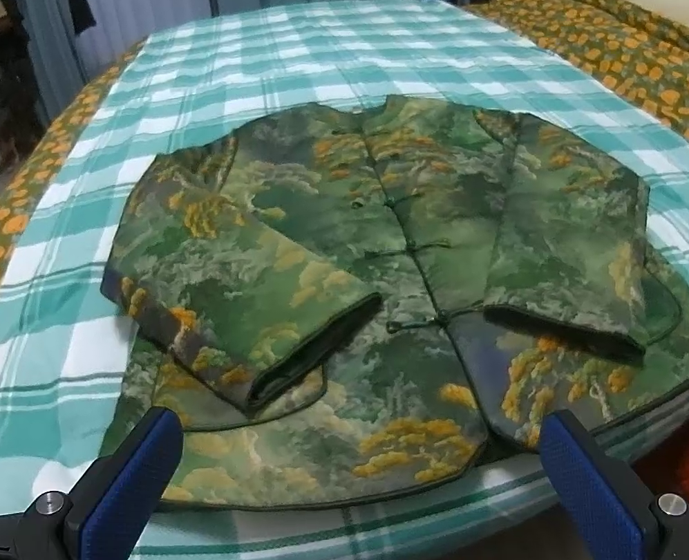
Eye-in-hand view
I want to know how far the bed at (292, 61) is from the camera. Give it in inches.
about 35.7 inches

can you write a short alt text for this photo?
a green patterned jacket with yellow-orange tree designs lies spread out on a checkered cloth, with two gripper fingers in front.

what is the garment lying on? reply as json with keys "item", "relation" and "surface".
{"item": "jacket", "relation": "on", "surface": "checkered cloth"}

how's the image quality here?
a bit soft and grainy, with dim indoor light

